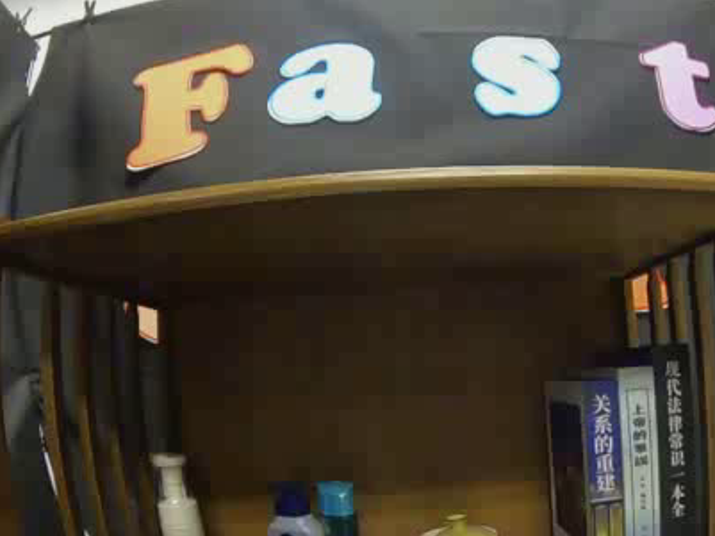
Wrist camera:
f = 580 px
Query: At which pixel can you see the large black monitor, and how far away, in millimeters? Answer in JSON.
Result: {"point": null, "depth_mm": null}
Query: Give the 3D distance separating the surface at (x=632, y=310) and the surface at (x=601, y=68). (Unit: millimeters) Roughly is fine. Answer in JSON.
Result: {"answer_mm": 862}
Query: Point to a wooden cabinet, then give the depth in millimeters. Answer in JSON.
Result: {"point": [396, 246], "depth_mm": 512}
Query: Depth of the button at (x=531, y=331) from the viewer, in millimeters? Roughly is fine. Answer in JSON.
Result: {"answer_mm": null}
